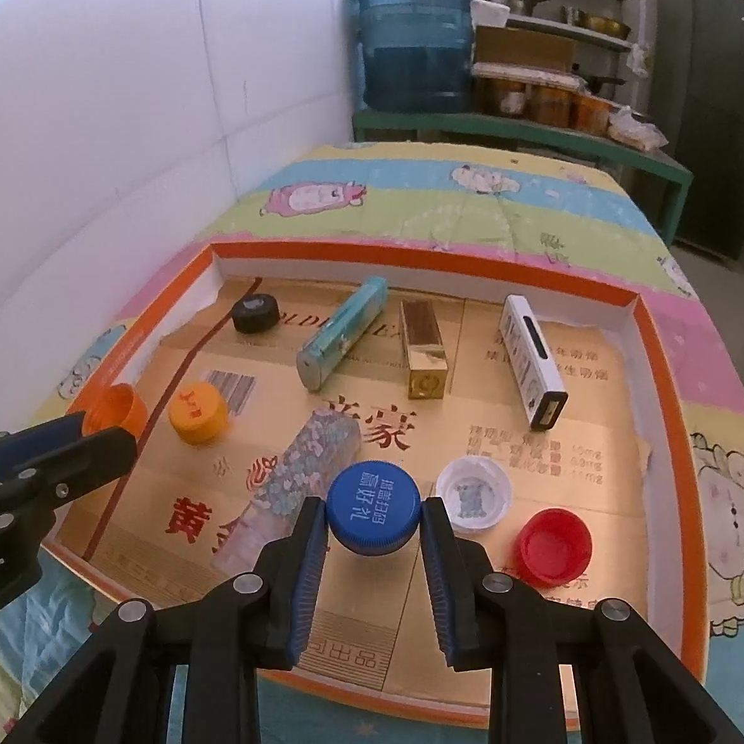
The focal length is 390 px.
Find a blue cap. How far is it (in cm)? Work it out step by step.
Location: (374, 500)
Endpoints: (326, 508), (419, 508)
Size in the image = 419 - 326 = 93 px
Physical size: about 2.8 cm
Depth = focal length * physical size / size in the image = 390 * 2.8 / 93 = 11.7 cm
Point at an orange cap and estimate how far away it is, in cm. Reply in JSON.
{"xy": [198, 412], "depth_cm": 17.3}
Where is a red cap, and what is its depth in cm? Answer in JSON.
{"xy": [554, 544], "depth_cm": 13.8}
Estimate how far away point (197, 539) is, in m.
0.15
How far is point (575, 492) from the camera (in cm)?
15.4
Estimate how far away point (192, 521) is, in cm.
15.5
